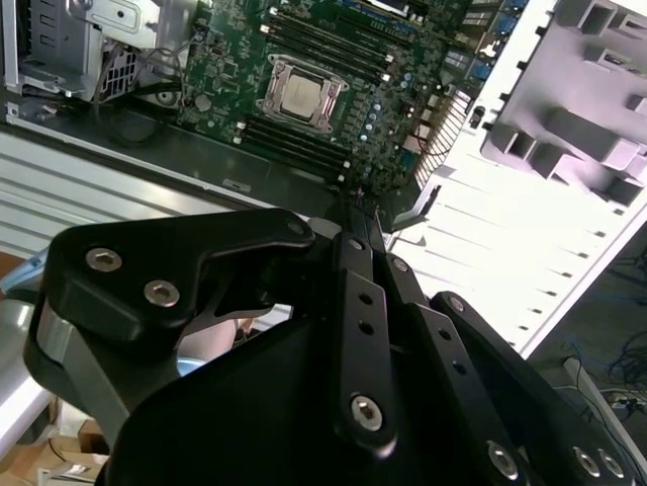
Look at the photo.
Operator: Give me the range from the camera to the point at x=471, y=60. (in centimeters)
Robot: 37.6 centimeters
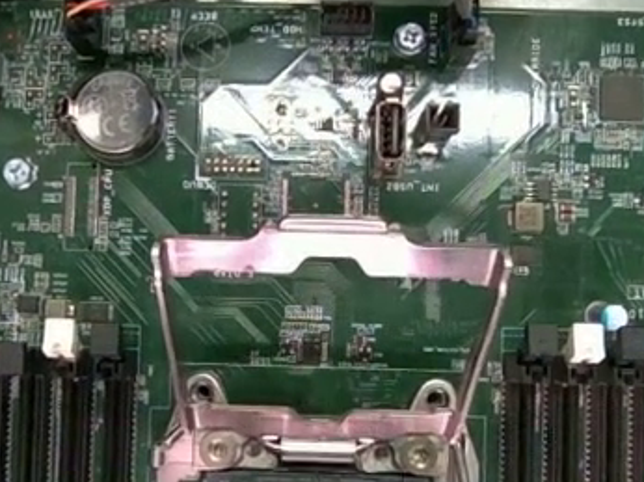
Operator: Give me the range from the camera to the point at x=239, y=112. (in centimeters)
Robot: 18.3 centimeters
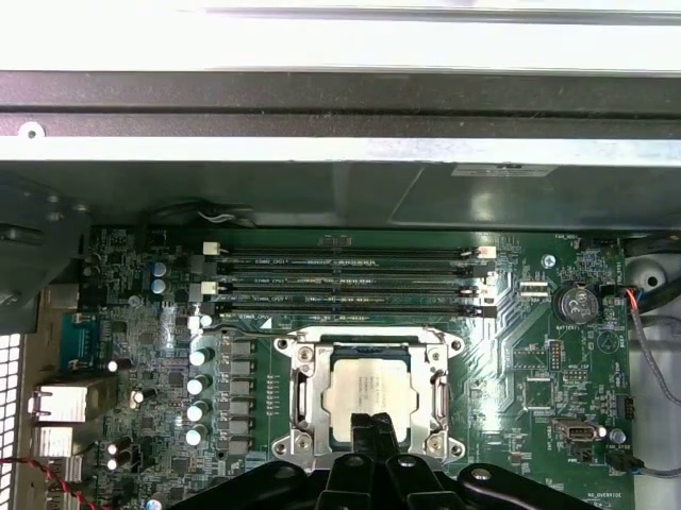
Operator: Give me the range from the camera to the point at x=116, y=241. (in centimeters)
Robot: 23.4 centimeters
